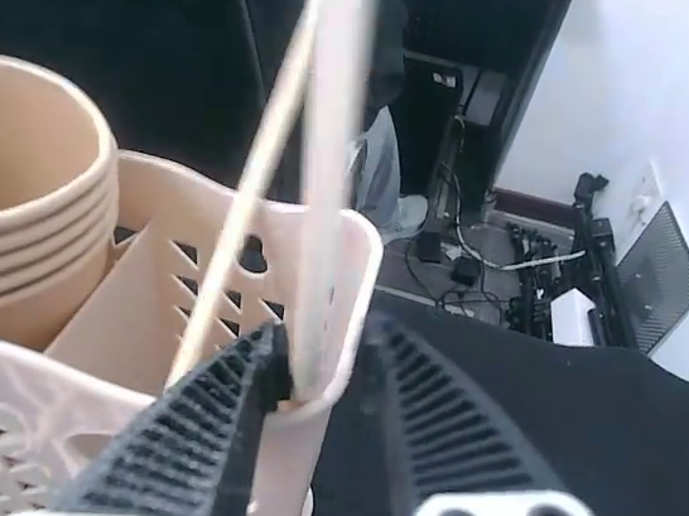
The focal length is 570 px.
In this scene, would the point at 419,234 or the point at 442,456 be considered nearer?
the point at 442,456

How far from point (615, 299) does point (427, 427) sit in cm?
84.1

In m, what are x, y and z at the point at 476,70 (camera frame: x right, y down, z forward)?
(0.245, -0.350, 1.075)

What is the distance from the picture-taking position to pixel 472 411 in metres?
0.10

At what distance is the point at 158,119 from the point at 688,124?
2.695 feet

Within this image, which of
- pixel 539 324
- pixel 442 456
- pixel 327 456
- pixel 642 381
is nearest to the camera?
pixel 442 456

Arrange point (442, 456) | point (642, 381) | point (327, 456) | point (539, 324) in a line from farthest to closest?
point (539, 324) > point (642, 381) > point (327, 456) > point (442, 456)

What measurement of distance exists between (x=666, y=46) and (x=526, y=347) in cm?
81.8

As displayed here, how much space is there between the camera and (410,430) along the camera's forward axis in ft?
0.31

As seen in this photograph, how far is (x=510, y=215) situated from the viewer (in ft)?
3.68

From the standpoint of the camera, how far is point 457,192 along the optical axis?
115.0 centimetres

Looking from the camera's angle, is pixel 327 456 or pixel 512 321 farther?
pixel 512 321

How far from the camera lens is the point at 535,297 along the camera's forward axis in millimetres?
941

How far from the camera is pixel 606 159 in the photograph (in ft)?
3.48

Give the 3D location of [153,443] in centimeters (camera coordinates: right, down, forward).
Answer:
(-3.1, 3.0, 9.4)

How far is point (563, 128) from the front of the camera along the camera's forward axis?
3.465ft

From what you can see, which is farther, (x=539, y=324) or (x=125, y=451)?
(x=539, y=324)

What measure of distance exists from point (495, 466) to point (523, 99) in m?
1.06

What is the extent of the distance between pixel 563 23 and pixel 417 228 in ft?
1.38

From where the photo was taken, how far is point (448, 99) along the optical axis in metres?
1.05

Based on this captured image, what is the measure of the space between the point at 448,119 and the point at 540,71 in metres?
0.17

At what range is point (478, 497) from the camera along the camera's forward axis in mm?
80

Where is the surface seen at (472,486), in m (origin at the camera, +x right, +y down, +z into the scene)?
(0.019, 0.034, 0.084)
